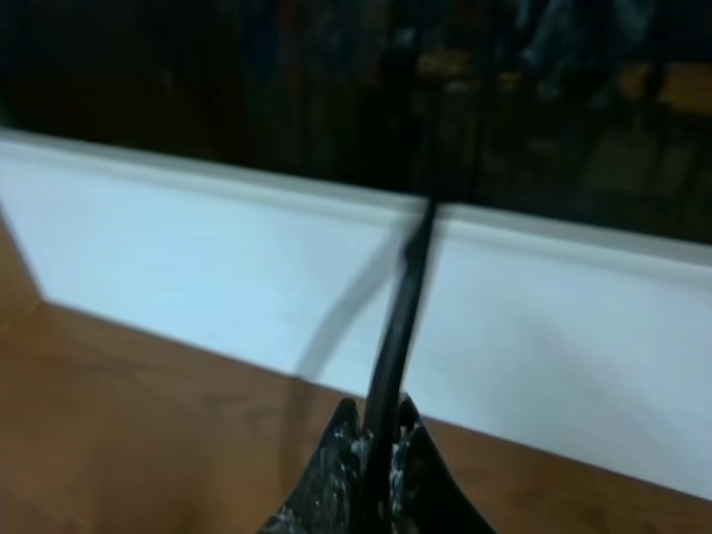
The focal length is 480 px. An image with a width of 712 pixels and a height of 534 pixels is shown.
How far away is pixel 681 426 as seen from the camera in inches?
25.11

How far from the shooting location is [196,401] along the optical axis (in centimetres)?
86.9

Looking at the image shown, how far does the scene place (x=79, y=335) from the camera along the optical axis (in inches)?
40.02

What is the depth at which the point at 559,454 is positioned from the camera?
746 mm

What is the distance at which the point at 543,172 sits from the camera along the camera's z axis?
60.3 centimetres

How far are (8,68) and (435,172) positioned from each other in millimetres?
758

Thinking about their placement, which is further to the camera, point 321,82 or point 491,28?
point 321,82

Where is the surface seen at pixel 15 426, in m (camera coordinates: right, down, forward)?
(-0.587, 0.275, 0.832)

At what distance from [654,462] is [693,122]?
18.85 inches

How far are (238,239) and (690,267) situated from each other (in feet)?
1.98

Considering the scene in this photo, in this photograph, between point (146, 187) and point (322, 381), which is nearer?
point (146, 187)

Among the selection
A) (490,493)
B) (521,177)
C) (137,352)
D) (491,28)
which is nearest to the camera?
(491,28)

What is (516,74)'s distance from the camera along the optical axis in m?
0.56

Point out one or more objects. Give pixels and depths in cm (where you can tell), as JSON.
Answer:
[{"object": "black strand", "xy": [402, 310]}, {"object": "white board", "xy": [190, 254], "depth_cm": 80.8}]

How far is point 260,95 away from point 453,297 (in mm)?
395

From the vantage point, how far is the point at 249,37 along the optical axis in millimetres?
647

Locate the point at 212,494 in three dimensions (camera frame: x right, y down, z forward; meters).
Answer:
(-0.215, 0.342, 0.723)

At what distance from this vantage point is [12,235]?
0.97 m
